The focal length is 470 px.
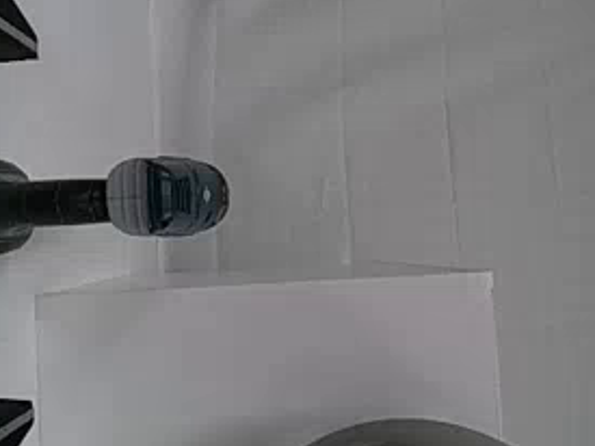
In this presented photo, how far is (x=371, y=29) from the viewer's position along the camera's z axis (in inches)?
41.32

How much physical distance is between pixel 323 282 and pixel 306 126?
0.66 m

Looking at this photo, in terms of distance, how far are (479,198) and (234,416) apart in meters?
0.81

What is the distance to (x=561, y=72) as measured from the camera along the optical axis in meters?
1.09

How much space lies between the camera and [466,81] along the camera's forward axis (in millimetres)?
1063

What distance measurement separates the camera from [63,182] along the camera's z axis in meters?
0.27

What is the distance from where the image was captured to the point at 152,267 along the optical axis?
85.0cm

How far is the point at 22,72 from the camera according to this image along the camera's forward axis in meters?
0.39

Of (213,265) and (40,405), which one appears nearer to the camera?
(40,405)

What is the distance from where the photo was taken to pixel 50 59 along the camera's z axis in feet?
1.49

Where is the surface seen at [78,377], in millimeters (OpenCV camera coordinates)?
(-189, 134, 387)

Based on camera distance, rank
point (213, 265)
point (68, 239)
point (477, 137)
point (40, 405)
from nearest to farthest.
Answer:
1. point (40, 405)
2. point (68, 239)
3. point (213, 265)
4. point (477, 137)

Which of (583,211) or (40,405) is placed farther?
(583,211)

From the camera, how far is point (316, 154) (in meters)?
1.01

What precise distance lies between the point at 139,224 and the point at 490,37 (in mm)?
1064

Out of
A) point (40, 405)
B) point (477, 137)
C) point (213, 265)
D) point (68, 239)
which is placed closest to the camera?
point (40, 405)

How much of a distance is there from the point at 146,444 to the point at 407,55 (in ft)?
3.10

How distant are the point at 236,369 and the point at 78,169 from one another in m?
0.30

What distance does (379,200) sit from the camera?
102.1cm

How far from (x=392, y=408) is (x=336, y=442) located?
0.09 metres

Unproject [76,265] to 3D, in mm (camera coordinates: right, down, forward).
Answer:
(-241, 46, 490)

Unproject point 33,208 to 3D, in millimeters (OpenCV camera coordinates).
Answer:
(-154, -8, 260)

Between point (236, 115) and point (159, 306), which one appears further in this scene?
point (236, 115)
